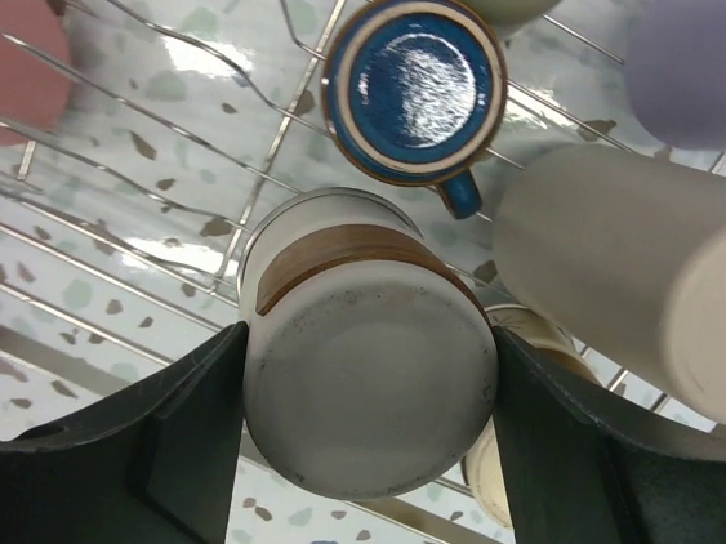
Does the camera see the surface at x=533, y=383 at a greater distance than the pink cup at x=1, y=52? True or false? False.
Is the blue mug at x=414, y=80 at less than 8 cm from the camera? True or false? False.
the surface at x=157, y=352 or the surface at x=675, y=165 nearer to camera The surface at x=675, y=165.
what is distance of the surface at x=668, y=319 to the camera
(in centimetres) 12.4 cm.
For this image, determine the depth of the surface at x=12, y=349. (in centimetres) 31.4 cm.
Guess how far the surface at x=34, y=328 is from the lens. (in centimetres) 30.8 cm.
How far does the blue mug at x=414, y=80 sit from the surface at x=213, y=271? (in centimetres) 18.0 cm.
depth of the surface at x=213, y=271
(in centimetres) 29.2 cm.
